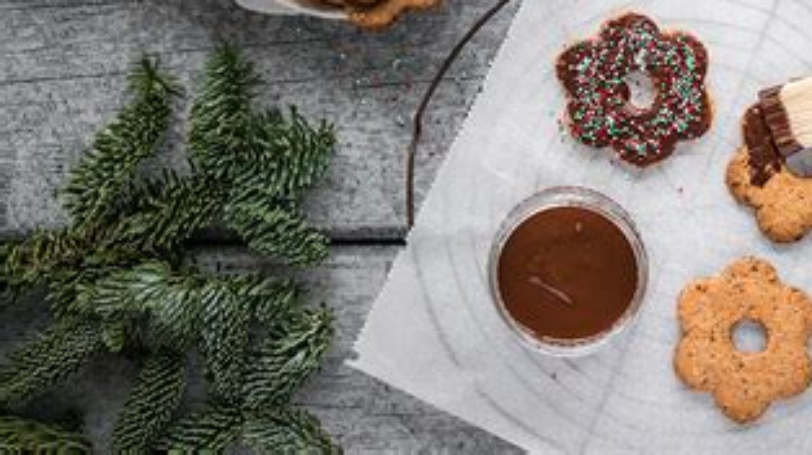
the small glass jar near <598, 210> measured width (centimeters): 7.2
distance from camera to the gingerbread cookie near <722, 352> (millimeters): 970
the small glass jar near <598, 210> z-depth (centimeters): 97.2
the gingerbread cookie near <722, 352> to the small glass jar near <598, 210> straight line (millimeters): 81
